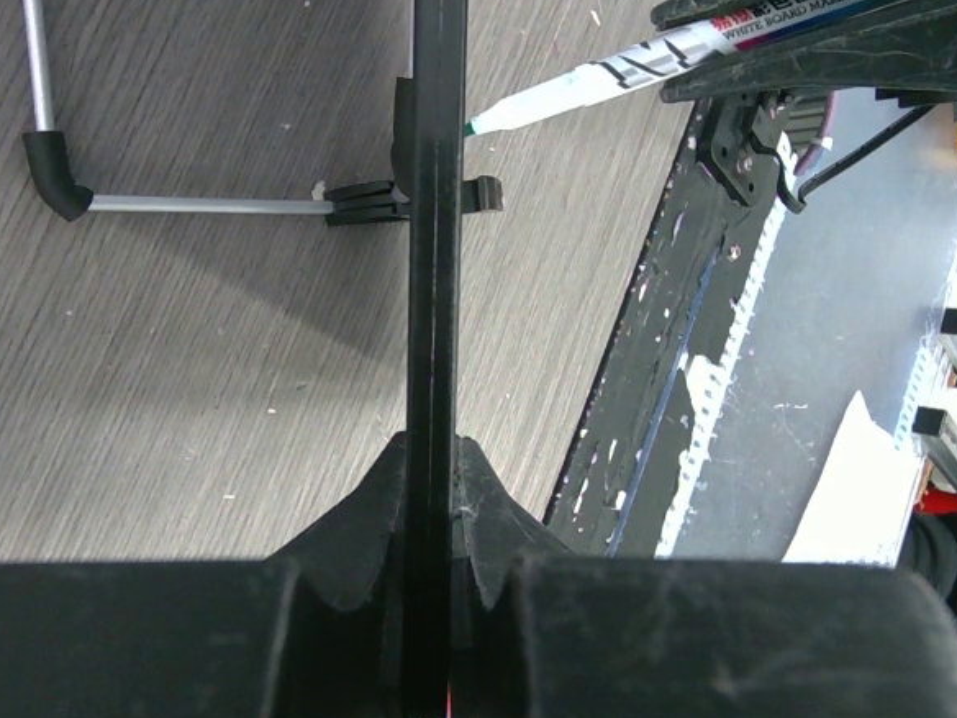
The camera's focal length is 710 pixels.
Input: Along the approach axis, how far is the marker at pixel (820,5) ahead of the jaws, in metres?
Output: 0.078 m.
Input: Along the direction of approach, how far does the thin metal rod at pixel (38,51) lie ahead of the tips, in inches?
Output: 4.6 in.
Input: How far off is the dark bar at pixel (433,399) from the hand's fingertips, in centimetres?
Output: 6.8 cm.
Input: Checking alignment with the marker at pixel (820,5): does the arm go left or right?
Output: Right.
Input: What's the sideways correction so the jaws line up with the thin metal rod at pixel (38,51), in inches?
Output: Left: 4.4 in.
